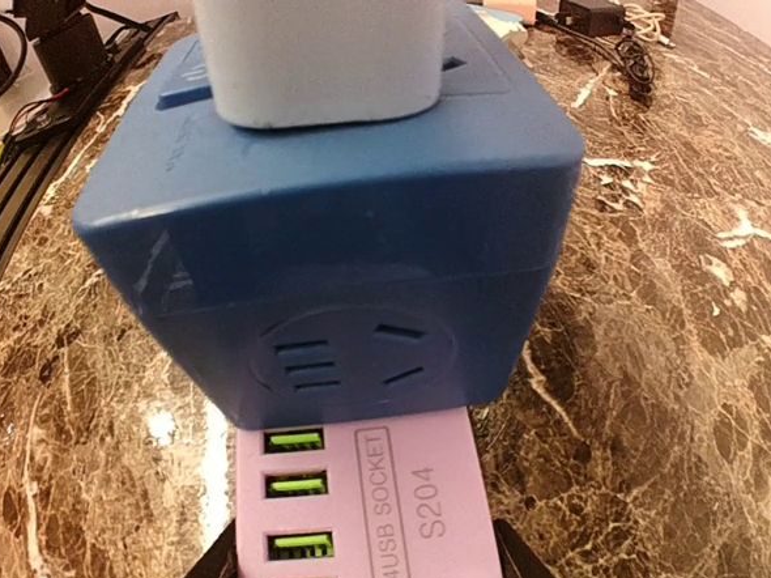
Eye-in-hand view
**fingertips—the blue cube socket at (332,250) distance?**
My estimate: 7.0 centimetres.

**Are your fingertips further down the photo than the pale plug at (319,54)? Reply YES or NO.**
YES.

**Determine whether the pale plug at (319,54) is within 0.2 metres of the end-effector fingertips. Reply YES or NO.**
YES

